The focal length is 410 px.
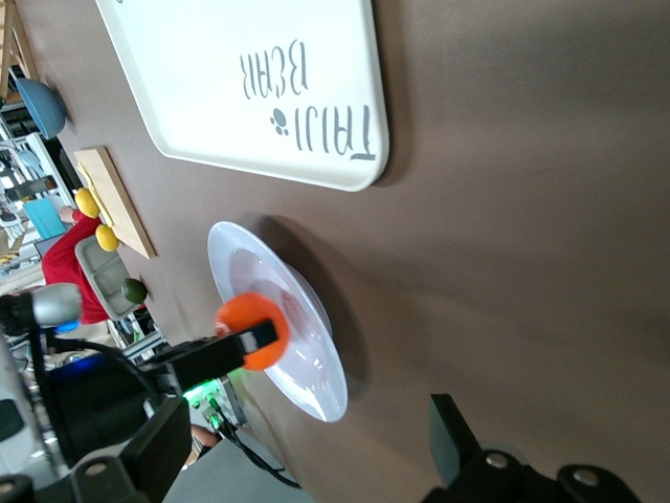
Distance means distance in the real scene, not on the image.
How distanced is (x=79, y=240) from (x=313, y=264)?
1892mm

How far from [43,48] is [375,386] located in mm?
916

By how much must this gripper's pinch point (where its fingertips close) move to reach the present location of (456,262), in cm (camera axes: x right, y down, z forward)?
(7.6, -5.5, 5.7)

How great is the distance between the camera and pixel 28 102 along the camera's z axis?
87.8cm

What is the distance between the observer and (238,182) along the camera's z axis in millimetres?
387

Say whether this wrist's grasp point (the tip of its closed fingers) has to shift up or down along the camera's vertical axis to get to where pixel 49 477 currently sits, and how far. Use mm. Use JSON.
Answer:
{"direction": "down", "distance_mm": 94}

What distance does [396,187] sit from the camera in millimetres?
230

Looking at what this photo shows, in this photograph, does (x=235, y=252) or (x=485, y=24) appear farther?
(x=235, y=252)

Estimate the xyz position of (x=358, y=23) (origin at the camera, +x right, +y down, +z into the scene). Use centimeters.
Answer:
(1.0, -11.1, 19.5)

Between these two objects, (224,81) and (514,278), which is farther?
(224,81)

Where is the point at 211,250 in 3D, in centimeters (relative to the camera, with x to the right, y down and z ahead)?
(-13.2, -0.2, 42.4)

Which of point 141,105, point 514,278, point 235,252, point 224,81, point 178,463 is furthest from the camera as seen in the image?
point 141,105

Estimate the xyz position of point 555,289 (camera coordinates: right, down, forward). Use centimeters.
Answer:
(9.9, 1.7, 18.2)

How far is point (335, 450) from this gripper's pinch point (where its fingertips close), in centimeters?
41.1

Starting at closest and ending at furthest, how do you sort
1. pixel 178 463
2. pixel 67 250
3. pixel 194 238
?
pixel 178 463, pixel 194 238, pixel 67 250

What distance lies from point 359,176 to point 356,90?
0.048 m

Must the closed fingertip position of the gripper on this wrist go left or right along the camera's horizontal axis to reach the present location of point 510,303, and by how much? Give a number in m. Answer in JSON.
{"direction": "right", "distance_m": 0.099}

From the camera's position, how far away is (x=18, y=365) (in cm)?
28.9

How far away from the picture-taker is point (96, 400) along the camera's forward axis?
301 millimetres

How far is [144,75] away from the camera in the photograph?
436mm

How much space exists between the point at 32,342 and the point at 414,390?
29.6 centimetres

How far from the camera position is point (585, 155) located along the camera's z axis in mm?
149

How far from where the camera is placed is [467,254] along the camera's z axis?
0.698 feet

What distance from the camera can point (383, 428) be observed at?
15.10 inches

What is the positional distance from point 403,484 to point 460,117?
37.2cm

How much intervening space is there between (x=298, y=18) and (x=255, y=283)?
270 millimetres
